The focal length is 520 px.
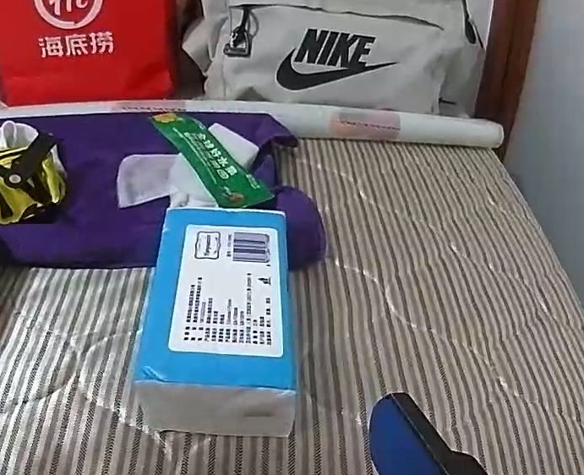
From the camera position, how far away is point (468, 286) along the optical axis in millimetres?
434

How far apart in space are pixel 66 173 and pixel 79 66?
0.18 metres

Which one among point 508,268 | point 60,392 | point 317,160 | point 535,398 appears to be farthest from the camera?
point 317,160

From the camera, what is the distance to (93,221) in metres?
0.43

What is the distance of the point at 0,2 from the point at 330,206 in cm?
45.9

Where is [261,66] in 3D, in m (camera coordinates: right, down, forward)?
(-0.030, -0.198, 0.582)

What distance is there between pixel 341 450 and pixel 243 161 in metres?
0.27

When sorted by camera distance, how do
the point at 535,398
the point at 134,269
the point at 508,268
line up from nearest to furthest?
the point at 535,398 < the point at 134,269 < the point at 508,268

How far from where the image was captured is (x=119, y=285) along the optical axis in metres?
0.39

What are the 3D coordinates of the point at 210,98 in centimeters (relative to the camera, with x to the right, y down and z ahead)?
(-9.6, -17.1, 61.9)

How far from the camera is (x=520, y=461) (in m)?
0.31

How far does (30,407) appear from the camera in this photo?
0.965ft

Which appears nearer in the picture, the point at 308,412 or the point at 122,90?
the point at 308,412

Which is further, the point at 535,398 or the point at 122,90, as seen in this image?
the point at 122,90

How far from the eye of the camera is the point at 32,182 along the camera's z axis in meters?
0.42

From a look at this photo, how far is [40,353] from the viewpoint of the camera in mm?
330

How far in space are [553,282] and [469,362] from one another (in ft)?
0.50

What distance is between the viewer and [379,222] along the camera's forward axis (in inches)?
19.31

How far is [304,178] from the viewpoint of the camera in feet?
1.75

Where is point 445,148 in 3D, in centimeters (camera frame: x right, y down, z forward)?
(19.4, -10.9, 62.3)

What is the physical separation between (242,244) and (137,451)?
15.2 centimetres

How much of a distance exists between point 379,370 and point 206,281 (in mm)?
138
